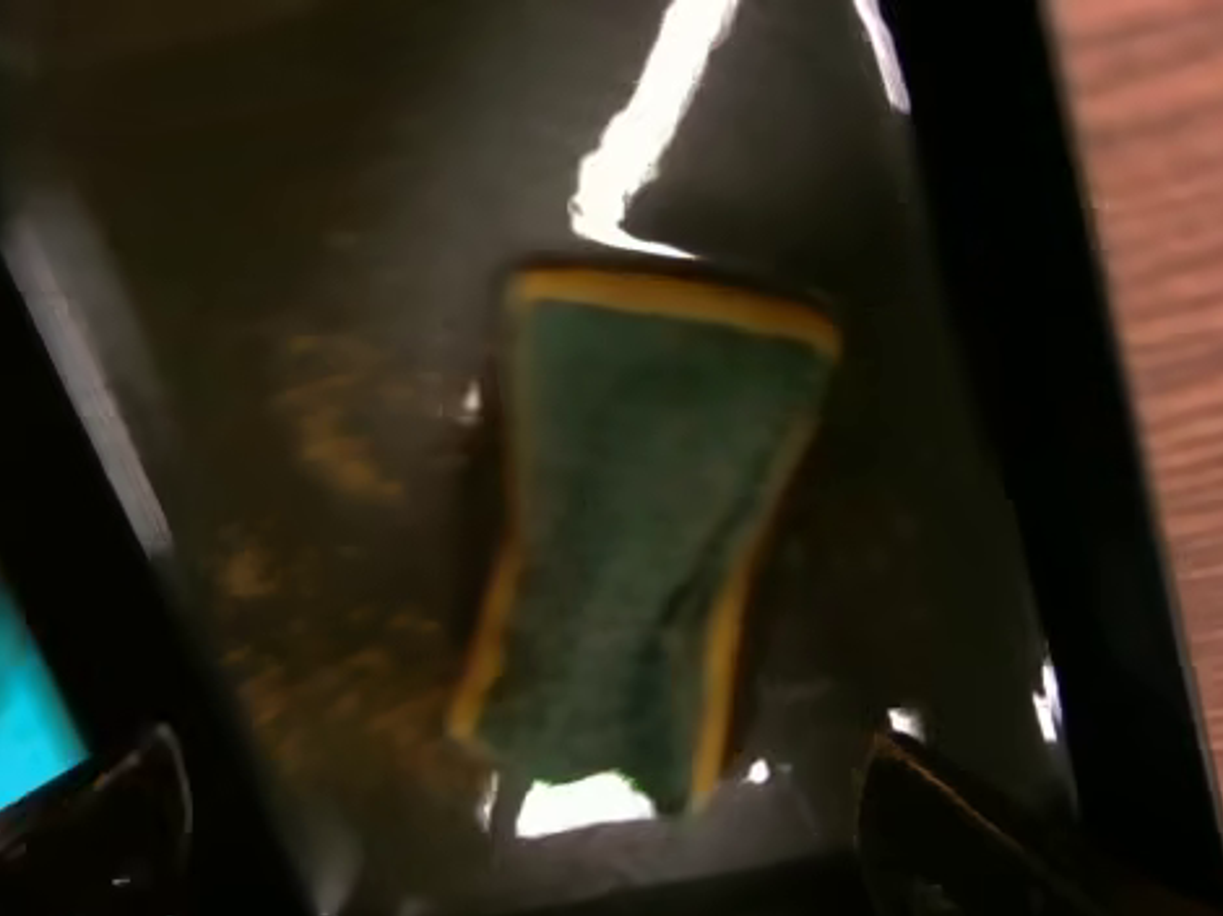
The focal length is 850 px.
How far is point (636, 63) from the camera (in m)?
0.152
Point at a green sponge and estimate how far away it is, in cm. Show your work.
Pixel: (636, 532)
Endpoints: (582, 776), (681, 270)
Size in pixels = sqrt((681 - 582)^2 + (776 - 270)^2) = 516 px
Real size: about 9.7 cm
Distance = focal length * real size / size in pixels = 850 * 9.7 / 516 = 16.0 cm
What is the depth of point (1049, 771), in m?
0.171
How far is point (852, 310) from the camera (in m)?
0.156
